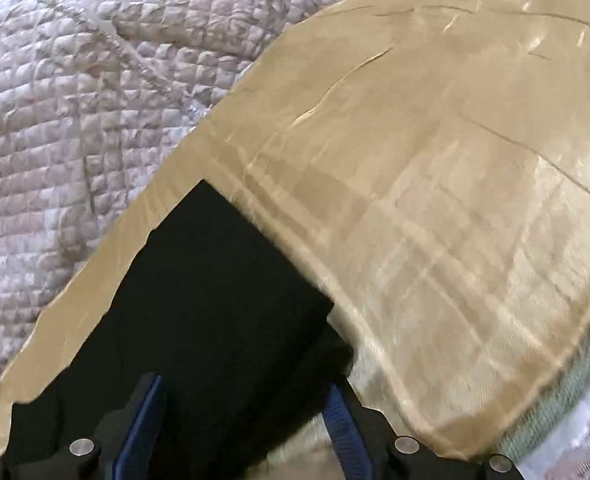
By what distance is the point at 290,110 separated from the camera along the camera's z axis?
9.71 inches

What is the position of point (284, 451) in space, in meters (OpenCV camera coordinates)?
(-0.001, 0.071, 0.098)

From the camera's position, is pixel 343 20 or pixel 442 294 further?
pixel 343 20

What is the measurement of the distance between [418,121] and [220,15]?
1.395ft

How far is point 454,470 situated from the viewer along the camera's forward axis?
61 mm

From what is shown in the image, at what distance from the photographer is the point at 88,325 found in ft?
0.874

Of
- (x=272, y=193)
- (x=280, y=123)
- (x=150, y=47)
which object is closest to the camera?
(x=272, y=193)

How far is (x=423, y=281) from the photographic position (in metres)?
0.102

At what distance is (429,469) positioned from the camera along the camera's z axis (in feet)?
0.195

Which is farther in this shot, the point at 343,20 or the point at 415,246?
the point at 343,20

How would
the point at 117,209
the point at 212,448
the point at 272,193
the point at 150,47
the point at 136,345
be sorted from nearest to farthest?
the point at 212,448 < the point at 136,345 < the point at 272,193 < the point at 150,47 < the point at 117,209

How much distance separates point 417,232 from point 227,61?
0.470 m

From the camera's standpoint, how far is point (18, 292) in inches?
16.50

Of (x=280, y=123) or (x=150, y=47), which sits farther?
(x=150, y=47)

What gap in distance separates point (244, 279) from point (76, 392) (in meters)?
0.162

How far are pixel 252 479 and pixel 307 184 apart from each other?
13.3 cm

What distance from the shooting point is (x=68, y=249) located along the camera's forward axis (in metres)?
0.436

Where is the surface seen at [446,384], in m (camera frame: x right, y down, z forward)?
(0.044, 0.038, 0.081)

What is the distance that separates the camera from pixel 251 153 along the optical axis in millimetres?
236

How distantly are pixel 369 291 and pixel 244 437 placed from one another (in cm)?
6.5

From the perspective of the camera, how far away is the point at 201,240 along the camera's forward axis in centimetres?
16.8

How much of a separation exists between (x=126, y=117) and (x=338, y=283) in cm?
45.0

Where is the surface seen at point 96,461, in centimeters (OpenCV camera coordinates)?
(-4.6, 5.2, 5.7)
